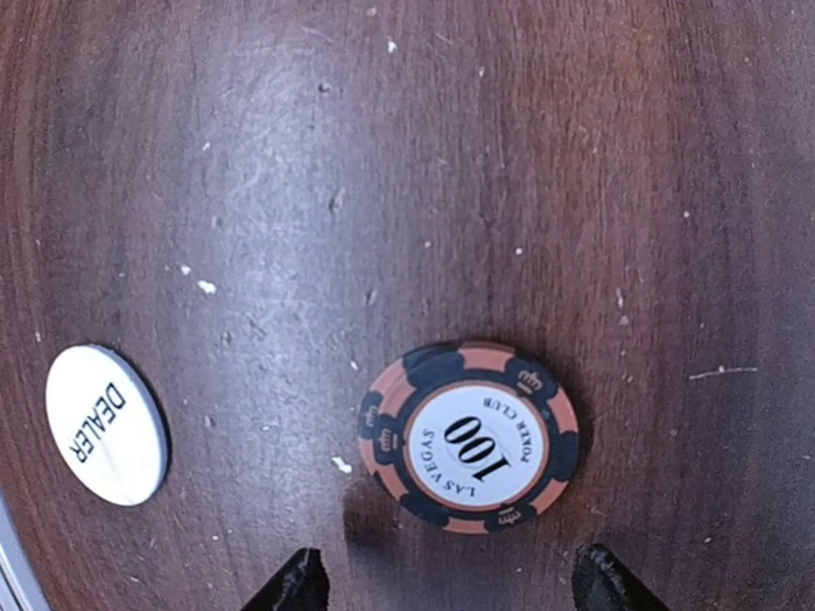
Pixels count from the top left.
To be in line with the white dealer disc @ (104, 419), the fingertips should slide 93 millimetres to the left.
Along the tool axis, the white dealer disc @ (104, 419) sits beyond the tool tip by 19 millimetres.
Looking through the wrist camera, the vertical separation between the gripper's forward line and the white dealer disc @ (104, 419) is 23 millimetres up.
